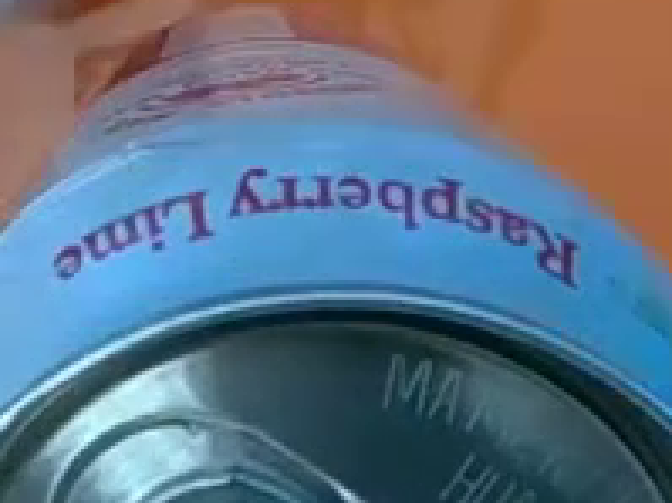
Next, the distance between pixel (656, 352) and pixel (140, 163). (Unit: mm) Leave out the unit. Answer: 38
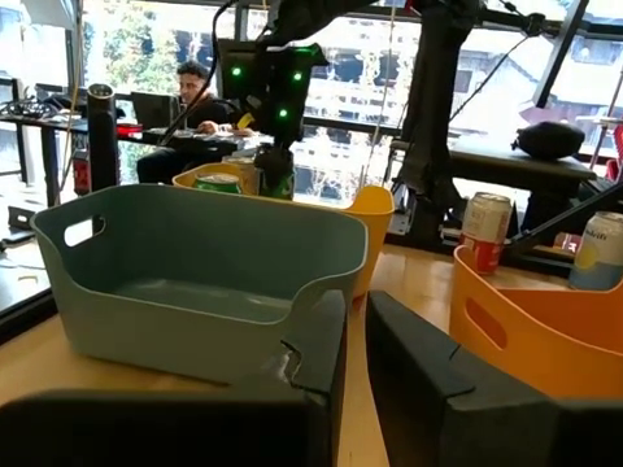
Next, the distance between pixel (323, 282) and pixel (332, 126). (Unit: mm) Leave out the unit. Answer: 3092
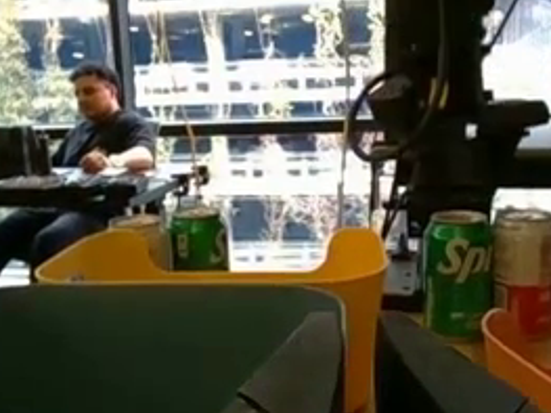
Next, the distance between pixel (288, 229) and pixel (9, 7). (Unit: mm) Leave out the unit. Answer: 1830
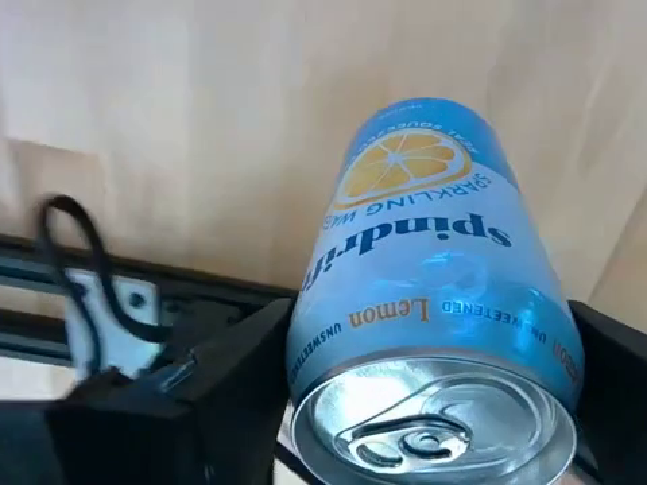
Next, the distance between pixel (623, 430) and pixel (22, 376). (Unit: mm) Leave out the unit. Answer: 363
